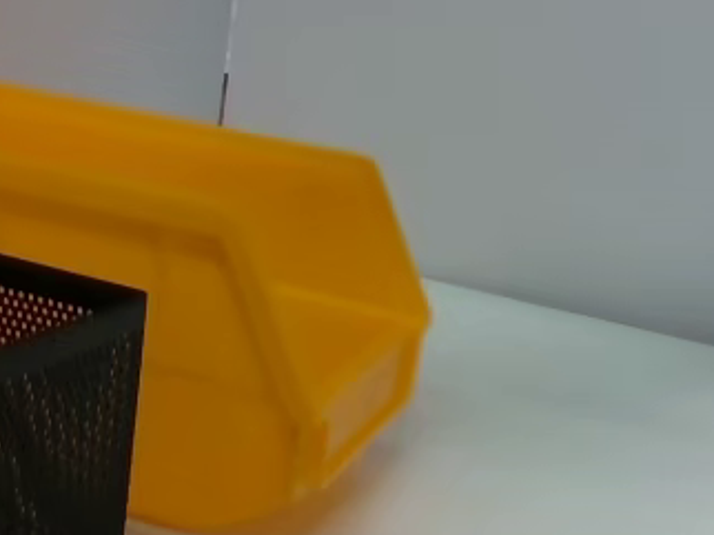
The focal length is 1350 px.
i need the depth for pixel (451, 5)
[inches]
32.9 inches
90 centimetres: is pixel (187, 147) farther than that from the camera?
no
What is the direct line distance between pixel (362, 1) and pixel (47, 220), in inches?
17.7 inches
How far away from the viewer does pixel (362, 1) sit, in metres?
0.854 metres
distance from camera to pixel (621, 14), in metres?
0.807 metres
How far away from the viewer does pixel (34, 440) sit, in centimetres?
31.8 centimetres
